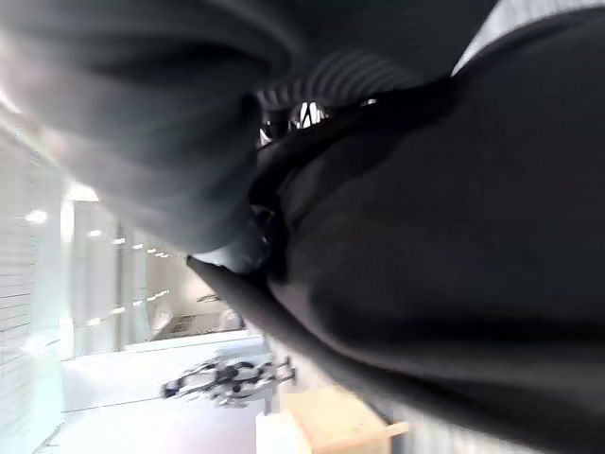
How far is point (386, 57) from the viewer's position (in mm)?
76

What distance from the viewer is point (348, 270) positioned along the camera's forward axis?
0.281 ft

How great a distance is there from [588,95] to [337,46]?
0.067 m

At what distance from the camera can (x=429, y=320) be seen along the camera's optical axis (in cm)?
7.5

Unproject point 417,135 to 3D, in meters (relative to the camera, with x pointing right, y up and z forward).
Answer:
(0.045, 0.037, 0.105)

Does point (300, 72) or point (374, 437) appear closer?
point (300, 72)

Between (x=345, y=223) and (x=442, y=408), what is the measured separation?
0.174 ft

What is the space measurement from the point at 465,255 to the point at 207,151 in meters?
0.070

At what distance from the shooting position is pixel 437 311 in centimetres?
7.4

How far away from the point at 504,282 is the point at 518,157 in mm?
33

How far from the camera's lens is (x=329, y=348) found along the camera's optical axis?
83mm

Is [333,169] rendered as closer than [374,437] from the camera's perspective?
Yes

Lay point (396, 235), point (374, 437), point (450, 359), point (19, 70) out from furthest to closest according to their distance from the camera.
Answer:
point (374, 437), point (396, 235), point (450, 359), point (19, 70)

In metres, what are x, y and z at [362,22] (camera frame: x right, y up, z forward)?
(0.016, 0.048, 0.065)

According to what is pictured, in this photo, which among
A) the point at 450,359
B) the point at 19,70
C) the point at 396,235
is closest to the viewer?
the point at 19,70

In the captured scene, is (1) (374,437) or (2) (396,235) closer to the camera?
(2) (396,235)

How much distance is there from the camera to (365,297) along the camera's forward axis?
0.268ft

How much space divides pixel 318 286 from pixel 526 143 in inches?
2.62

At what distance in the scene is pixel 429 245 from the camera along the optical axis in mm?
86

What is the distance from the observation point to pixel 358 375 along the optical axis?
3.15 inches

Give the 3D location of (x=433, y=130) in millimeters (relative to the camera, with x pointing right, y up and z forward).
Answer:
(50, 38, 103)

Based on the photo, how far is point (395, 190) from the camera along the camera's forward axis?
102 millimetres

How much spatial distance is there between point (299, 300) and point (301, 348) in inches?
0.56
